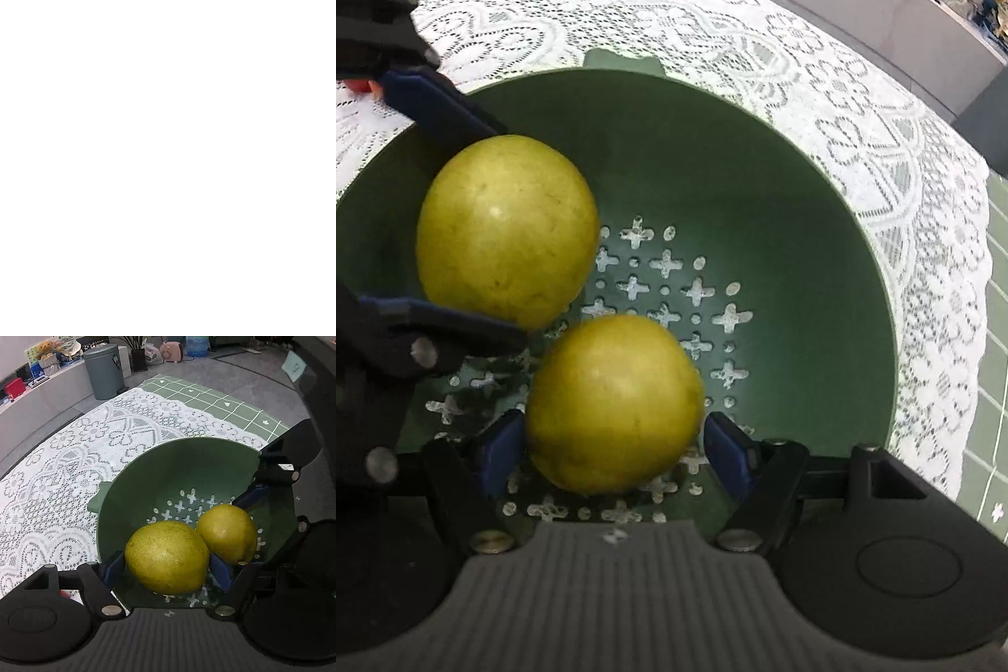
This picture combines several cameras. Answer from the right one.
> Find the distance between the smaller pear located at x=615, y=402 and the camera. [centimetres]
The smaller pear located at x=615, y=402 sits about 11.6cm away.
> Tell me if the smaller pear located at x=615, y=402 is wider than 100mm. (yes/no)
no
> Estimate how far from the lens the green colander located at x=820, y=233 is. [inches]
About 5.6in.
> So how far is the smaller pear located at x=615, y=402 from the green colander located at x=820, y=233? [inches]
approx 3.9in
